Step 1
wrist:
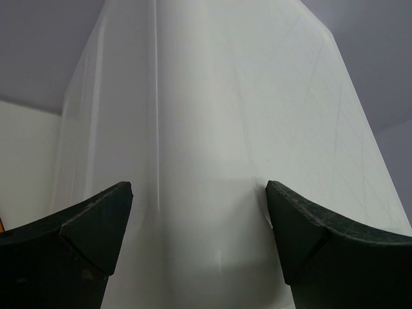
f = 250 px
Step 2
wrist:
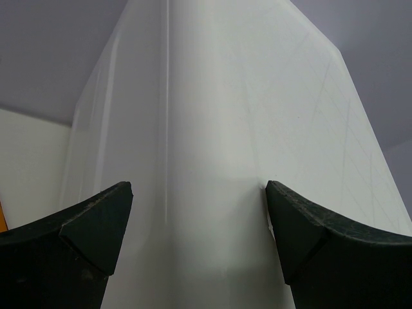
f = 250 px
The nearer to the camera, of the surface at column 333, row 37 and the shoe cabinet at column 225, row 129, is the shoe cabinet at column 225, row 129.
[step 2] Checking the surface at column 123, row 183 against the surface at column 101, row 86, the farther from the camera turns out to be the surface at column 101, row 86.
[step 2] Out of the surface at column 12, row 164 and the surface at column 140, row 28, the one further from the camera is the surface at column 12, row 164.
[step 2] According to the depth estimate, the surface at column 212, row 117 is 0.14 meters from the camera.
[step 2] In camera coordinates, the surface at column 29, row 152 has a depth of 0.48 meters.
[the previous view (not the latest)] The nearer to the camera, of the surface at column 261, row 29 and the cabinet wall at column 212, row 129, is the cabinet wall at column 212, row 129.
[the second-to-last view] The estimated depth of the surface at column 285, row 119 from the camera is 0.19 meters.
